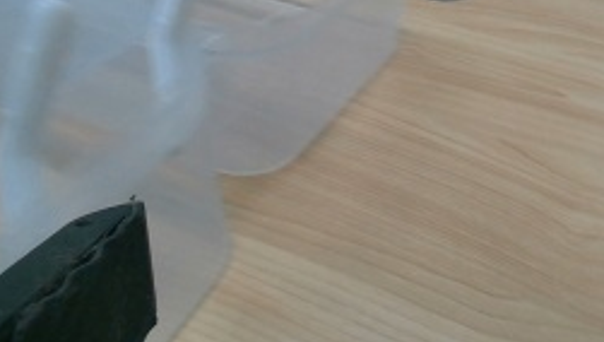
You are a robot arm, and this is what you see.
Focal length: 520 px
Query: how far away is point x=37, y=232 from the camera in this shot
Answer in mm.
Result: 133
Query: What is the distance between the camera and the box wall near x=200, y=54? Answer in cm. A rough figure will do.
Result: 18
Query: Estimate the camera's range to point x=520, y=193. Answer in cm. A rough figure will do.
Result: 26
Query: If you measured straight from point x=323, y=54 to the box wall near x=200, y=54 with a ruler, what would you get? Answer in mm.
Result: 97
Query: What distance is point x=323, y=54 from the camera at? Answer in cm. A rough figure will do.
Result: 26
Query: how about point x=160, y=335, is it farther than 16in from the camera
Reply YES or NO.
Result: NO.
